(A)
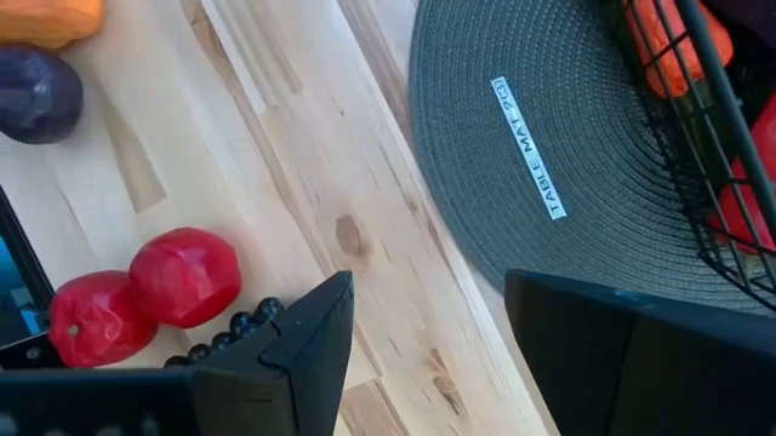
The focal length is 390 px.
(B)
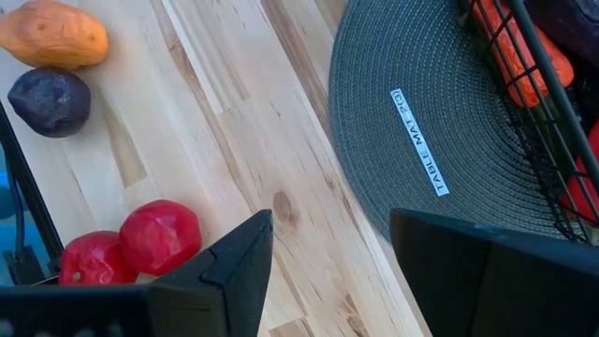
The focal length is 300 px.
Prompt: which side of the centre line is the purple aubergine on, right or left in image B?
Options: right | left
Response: left

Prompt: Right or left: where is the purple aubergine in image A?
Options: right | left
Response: left

